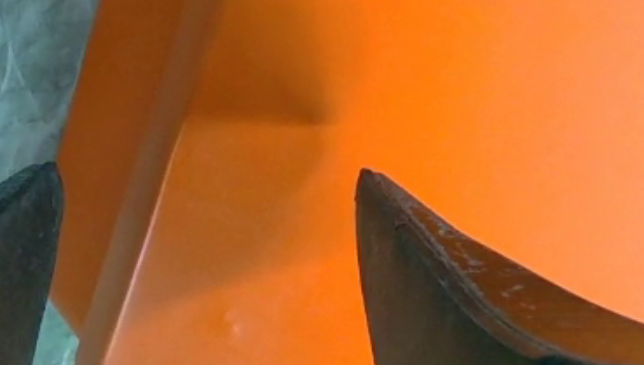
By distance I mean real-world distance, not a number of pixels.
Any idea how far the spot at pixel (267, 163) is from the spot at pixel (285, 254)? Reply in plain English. I'd say 2.4 cm.
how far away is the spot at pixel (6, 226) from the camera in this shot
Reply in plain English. Roughly 11.2 cm.
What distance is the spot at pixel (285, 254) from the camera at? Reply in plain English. Close to 17.4 cm.
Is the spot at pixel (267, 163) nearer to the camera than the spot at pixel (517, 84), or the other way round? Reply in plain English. Going with the spot at pixel (267, 163).
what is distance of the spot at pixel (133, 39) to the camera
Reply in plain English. About 17.0 cm from the camera.
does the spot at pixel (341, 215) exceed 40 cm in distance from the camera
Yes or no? no
